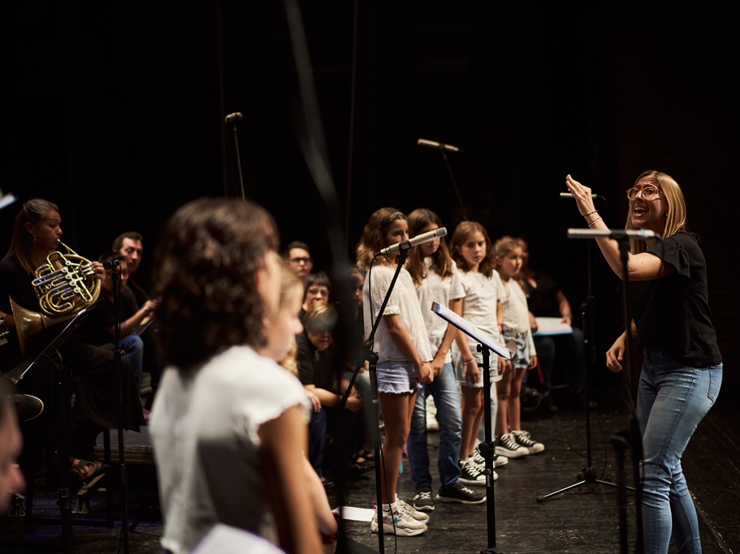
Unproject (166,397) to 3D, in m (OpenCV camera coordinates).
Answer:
(-0.38, 0.23, 1.39)

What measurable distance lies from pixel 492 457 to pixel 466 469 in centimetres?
155

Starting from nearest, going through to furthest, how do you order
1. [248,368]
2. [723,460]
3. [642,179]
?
[248,368], [642,179], [723,460]

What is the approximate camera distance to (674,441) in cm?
277

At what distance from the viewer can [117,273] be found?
3.70 metres

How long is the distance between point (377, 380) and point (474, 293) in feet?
4.53

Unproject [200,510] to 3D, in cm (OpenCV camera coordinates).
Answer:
(-30, 42, 132)

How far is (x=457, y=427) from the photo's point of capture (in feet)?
14.3

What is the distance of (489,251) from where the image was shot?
5.17 m

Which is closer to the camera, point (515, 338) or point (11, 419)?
point (11, 419)

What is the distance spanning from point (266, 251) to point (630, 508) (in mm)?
3544

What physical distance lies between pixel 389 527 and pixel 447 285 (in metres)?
1.46

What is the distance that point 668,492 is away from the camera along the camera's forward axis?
2.83 meters

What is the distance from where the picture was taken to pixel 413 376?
4047mm

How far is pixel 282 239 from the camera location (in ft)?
25.1

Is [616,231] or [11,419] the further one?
[616,231]

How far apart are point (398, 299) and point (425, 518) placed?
1230 mm

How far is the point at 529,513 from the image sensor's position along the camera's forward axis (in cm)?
426

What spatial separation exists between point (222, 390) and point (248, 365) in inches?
2.5

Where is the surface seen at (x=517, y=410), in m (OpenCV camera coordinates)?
(1.15, 1.05, 5.81)

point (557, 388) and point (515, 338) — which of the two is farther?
point (557, 388)

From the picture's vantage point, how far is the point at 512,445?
552cm

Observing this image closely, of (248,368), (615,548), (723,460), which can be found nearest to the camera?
(248,368)
